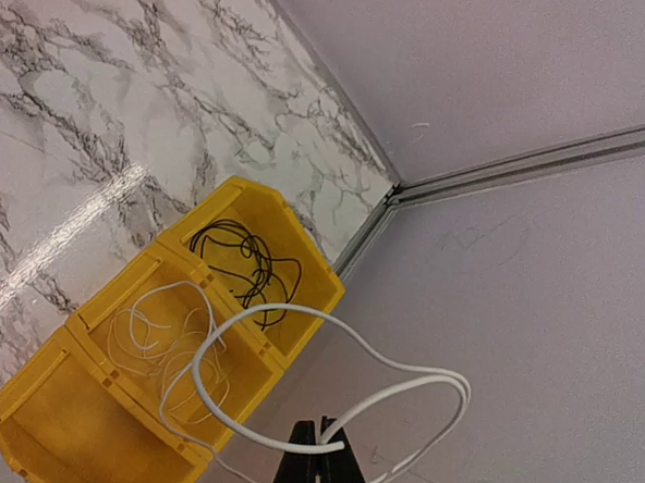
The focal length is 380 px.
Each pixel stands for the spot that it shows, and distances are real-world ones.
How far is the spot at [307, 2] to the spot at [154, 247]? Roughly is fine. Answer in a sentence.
The spot at [307, 2] and the spot at [154, 247] are 45 centimetres apart.

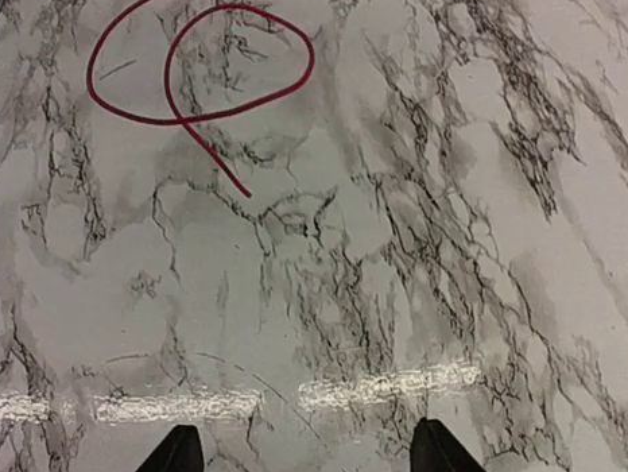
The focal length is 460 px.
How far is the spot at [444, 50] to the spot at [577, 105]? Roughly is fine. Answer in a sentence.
The spot at [444, 50] and the spot at [577, 105] are 11 centimetres apart.

